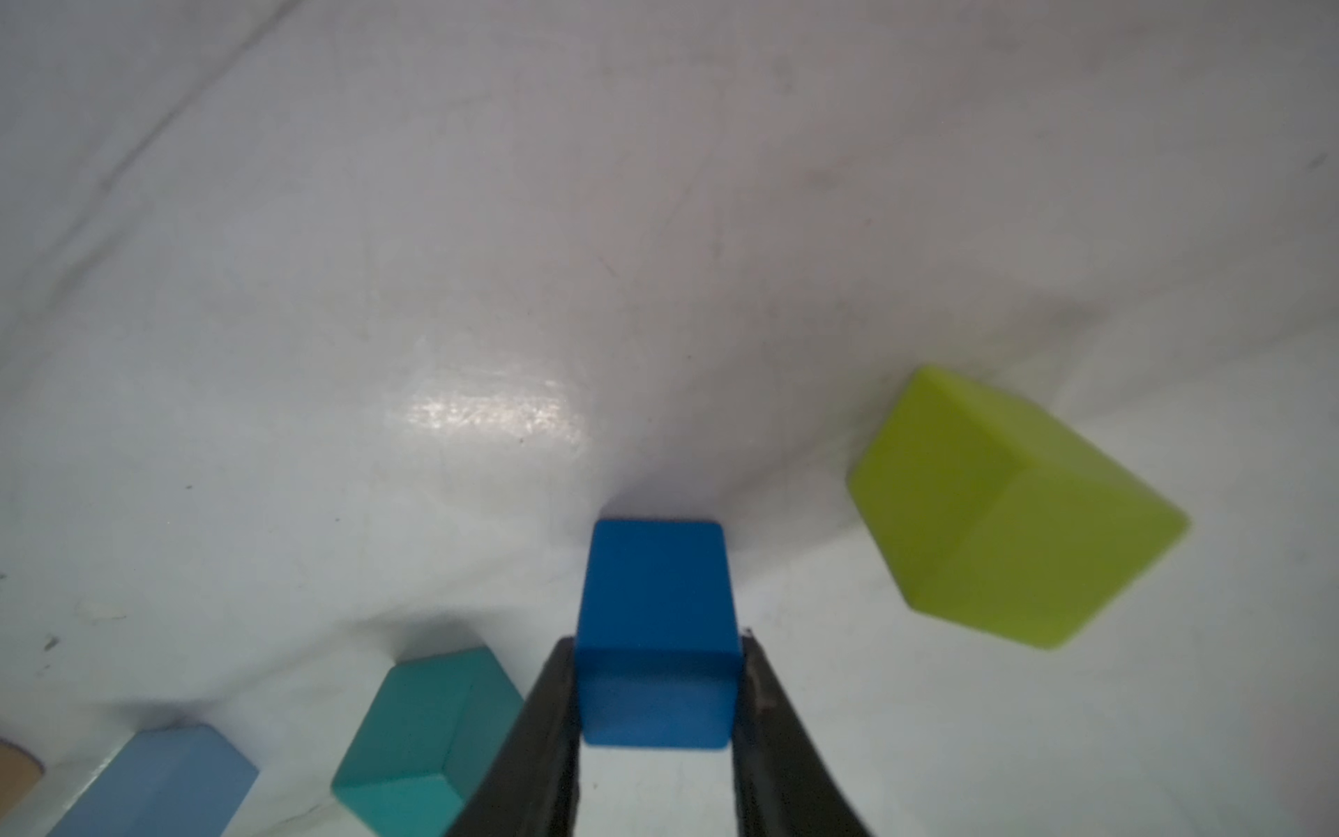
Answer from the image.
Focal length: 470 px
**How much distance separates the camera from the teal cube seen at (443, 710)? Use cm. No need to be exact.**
approximately 12 cm

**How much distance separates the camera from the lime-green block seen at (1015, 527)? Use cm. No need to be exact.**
approximately 7 cm

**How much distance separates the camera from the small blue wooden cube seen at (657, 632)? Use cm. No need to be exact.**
approximately 8 cm

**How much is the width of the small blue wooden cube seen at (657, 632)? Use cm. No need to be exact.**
approximately 3 cm

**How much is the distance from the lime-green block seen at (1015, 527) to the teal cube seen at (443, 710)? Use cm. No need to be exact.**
approximately 13 cm

